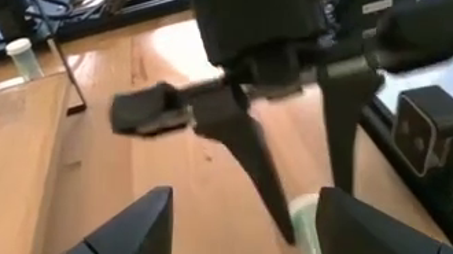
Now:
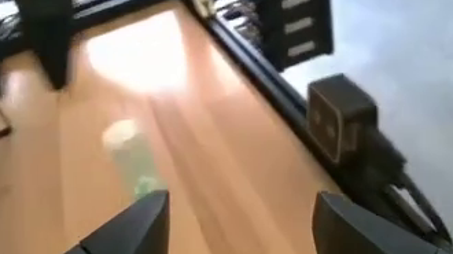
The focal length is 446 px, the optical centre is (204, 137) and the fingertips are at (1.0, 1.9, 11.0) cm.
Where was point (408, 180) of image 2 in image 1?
out of view
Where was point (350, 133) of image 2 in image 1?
[441, 147]
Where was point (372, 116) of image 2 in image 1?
out of view
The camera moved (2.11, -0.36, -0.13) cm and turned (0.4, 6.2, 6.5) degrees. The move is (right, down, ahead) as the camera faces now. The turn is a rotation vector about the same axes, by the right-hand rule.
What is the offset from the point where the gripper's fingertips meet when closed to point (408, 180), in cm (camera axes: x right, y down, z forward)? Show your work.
In image 1: out of view, so can't triangulate
Depth by eye ≈ 25.4 cm
Right of the camera = (x − centre x) × depth ÷ focal length = (408 − 204) × 25.4 ÷ 446 = 11.6 cm
Down from the camera = (y − centre y) × depth ÷ focal length = (180 − 137) × 25.4 ÷ 446 = 2.4 cm
Offset = (right, down, depth) − fingertips = (11.6, 2.4, 25.4) − (1.0, 1.9, 11.0) = (10.6, 0.5, 14.4) cm
Between the fingers? no
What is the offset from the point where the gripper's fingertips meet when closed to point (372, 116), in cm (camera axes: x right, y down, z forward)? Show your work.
In image 1: out of view, so can't triangulate
Depth by eye ≈ 27.5 cm
Right of the camera = (x − centre x) × depth ÷ focal length = (372 − 204) × 27.5 ÷ 446 = 10.4 cm
Down from the camera = (y − centre y) × depth ÷ focal length = (116 − 137) × 27.5 ÷ 446 = -1.3 cm
Offset = (right, down, depth) − fingertips = (10.4, -1.3, 27.5) − (1.0, 1.9, 11.0) = (9.4, -3.2, 16.5) cm
Between the fingers? no
